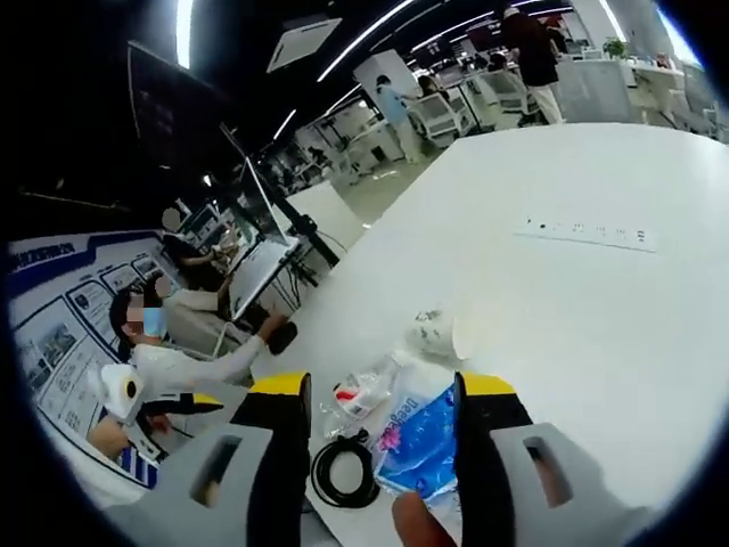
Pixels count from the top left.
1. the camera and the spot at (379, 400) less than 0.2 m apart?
No.
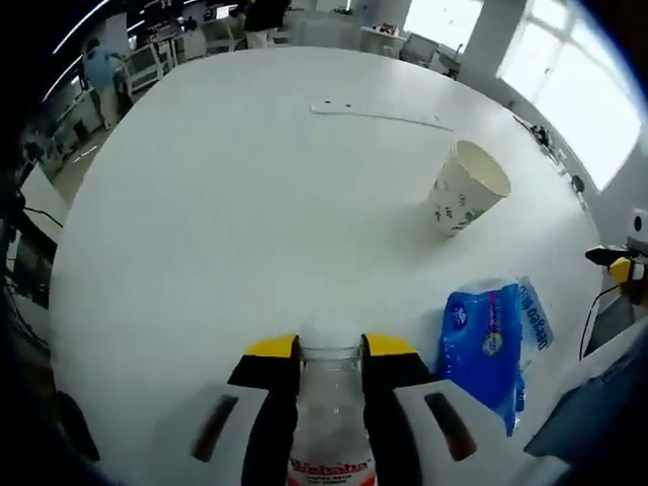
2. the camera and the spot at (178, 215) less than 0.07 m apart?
No.
